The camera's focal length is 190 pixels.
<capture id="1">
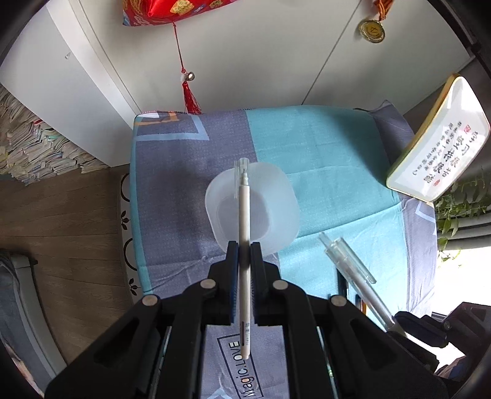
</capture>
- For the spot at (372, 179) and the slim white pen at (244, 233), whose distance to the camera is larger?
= spot at (372, 179)
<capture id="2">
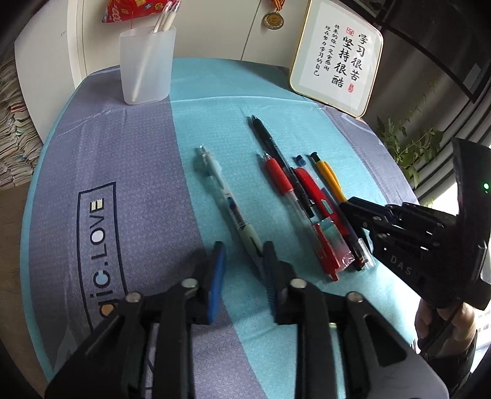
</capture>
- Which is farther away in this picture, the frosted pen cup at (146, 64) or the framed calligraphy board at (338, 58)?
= framed calligraphy board
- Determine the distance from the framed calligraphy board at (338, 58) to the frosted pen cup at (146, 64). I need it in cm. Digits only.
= 33.5
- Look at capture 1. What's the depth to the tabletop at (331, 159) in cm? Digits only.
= 25.6
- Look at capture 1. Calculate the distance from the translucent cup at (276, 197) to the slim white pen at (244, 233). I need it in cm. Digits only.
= 4.1
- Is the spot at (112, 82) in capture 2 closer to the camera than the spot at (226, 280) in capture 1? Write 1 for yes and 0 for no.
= 0
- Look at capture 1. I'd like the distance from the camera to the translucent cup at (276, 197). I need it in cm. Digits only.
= 14.3
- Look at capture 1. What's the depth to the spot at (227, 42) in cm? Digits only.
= 28.9
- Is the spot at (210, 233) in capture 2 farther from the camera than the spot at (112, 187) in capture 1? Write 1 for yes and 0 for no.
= 0
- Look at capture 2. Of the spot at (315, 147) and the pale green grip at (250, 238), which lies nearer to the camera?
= pale green grip at (250, 238)
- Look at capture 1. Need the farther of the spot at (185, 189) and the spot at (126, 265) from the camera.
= spot at (126, 265)
